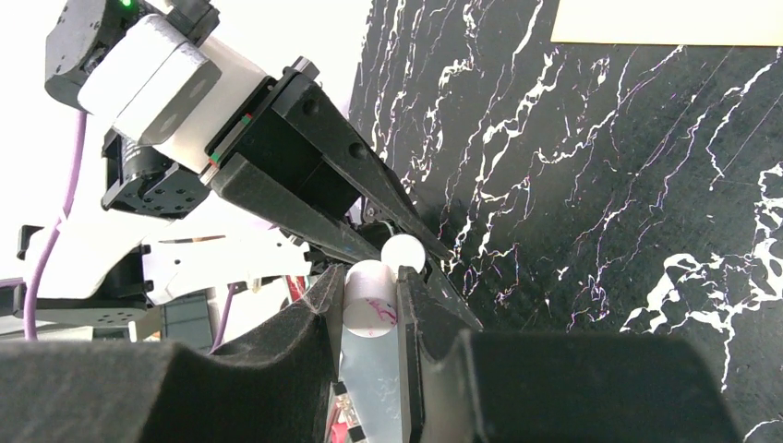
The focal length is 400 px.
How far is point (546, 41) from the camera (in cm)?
34.8
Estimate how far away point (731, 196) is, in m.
0.242
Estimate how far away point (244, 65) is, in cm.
18.3
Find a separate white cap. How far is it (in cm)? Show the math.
Position in the image: (403, 253)
Edges: (382, 257), (425, 250)
Span in pixels = sqrt((425 - 382)^2 + (257 - 250)^2) = 44 px
True span: about 1.9 cm
Distance = focal length * true span / span in pixels = 400 * 1.9 / 44 = 17.3 cm
